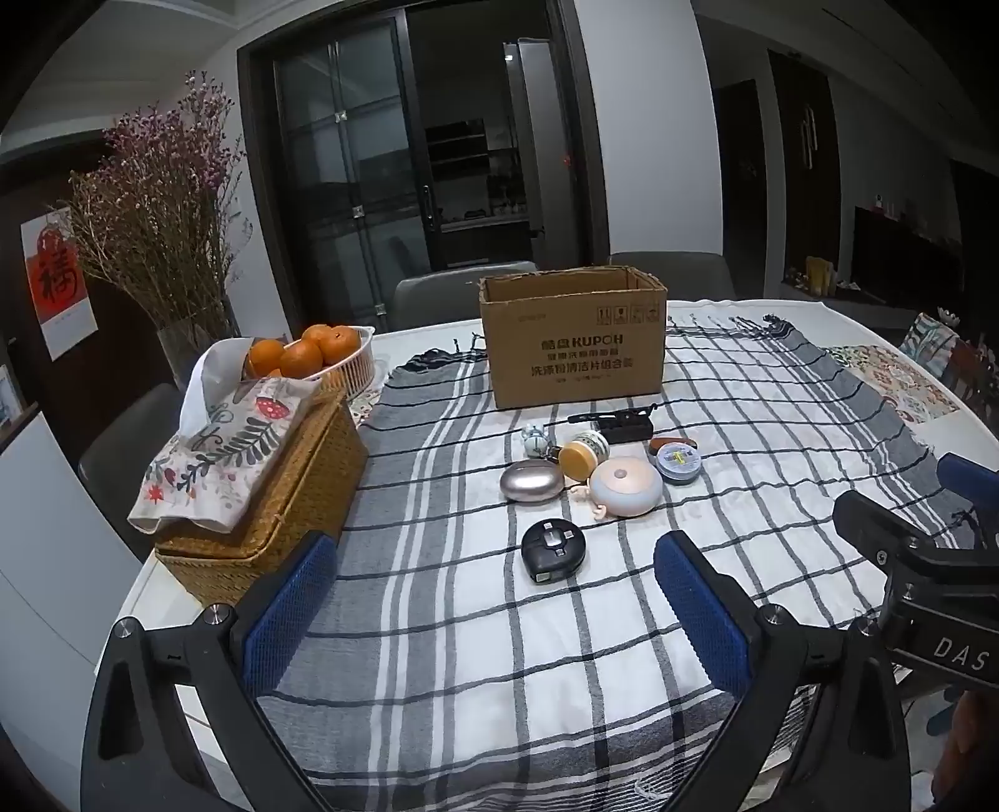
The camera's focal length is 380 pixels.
**Held up at the same distance, which would hide a smaller area of the wall behind it, the black round gadget or the open cardboard box near (570, 340)?**
the black round gadget

**If a gripper carried one of them right in front of its camera, which would leave more of the scene visible, the open cardboard box near (570, 340) or the black round gadget?**
the black round gadget

